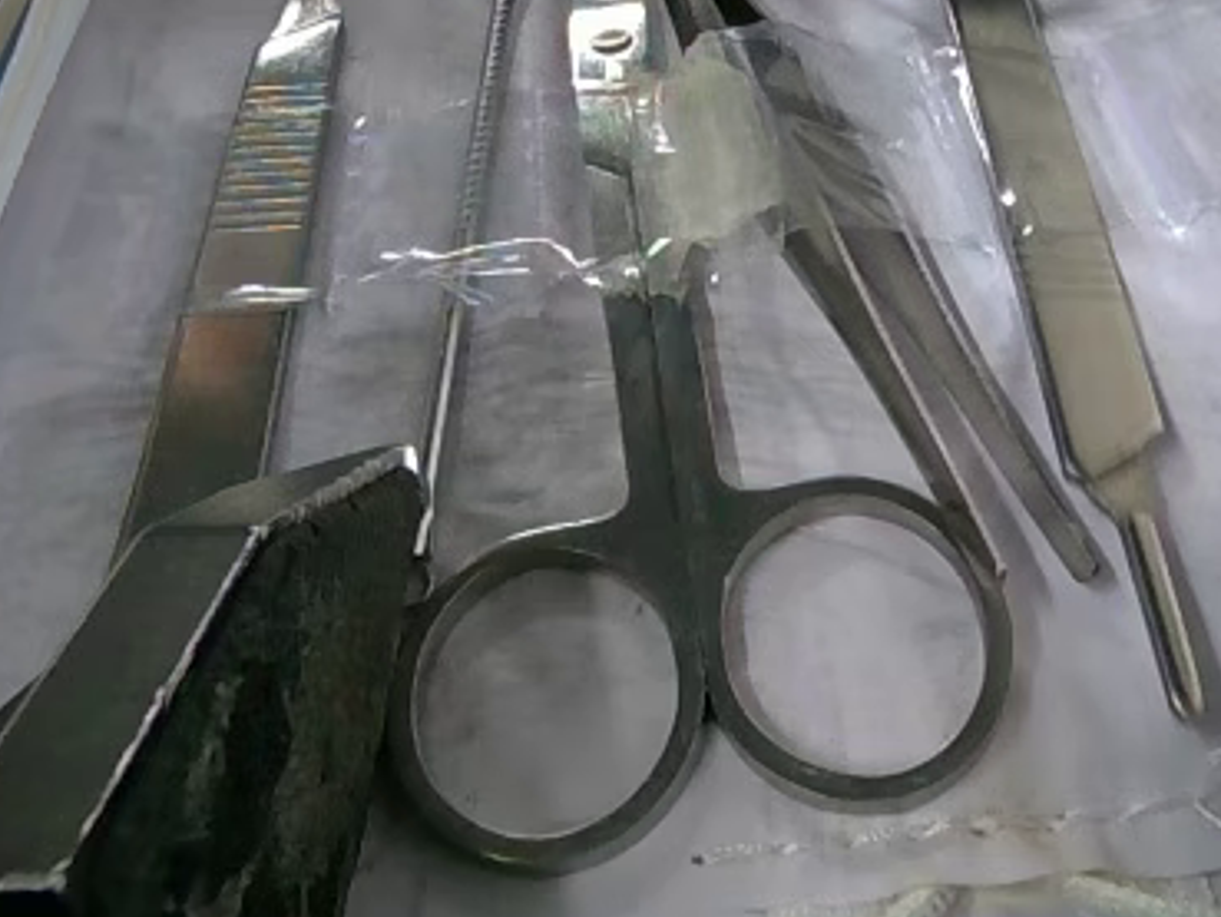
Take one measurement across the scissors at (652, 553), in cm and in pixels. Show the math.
Real size ≈ 4.3 cm
Edge pixels: (428, 597), (961, 494)
Apparent size = √((961 − 428)² + (597 − 494)²) = 543 px
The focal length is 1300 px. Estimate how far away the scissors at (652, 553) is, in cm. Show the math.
Depth = focal length × real size ÷ apparent size = 1300 × 4.3 ÷ 543 = 10.3 cm
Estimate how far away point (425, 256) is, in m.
0.12
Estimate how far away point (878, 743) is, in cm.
9.3
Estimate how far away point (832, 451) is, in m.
0.11
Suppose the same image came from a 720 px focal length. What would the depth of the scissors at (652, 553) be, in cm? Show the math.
Depth = focal length × real size ÷ apparent size = 720 × 4.3 ÷ 543 = 5.7 cm
